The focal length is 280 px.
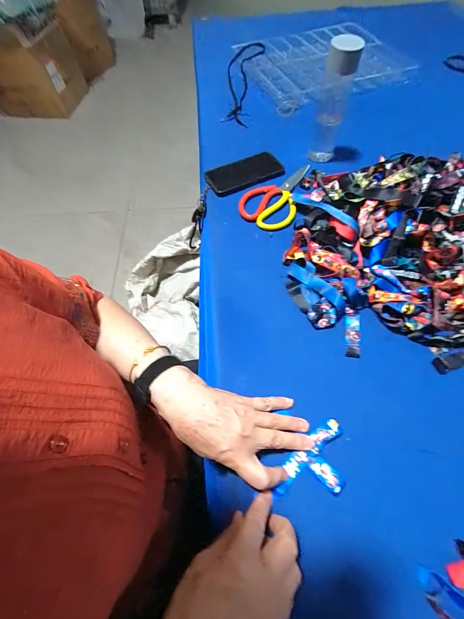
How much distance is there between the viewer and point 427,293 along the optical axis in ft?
1.434

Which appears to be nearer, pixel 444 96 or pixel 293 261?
pixel 293 261

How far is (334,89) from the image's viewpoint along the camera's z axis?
775mm

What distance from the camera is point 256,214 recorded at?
1.793 feet

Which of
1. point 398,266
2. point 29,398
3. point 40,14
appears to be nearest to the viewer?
point 29,398

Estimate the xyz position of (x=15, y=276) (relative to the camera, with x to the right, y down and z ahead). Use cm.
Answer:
(-20.9, -3.2, 27.3)

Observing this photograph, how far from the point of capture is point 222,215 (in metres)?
0.563

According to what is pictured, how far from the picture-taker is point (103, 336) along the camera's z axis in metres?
0.379

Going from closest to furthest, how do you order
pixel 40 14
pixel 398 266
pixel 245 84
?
pixel 398 266, pixel 245 84, pixel 40 14

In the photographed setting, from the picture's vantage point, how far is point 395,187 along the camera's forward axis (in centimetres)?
48.8

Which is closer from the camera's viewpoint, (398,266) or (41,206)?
(398,266)

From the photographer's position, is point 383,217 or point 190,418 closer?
point 190,418

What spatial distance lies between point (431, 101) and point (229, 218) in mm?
807

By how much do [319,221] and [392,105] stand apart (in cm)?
66.1

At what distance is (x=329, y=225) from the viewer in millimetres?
515

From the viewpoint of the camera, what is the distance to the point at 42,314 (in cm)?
26.8

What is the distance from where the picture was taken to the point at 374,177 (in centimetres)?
54.6

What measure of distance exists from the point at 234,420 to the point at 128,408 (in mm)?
117

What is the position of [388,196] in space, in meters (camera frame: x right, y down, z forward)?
(0.270, -0.195, 0.488)

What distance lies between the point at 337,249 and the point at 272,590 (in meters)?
0.454

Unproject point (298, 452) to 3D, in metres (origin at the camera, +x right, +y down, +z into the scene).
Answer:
(0.084, 0.179, 0.355)

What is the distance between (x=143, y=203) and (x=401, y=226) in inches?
65.07

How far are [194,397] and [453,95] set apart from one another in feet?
3.787
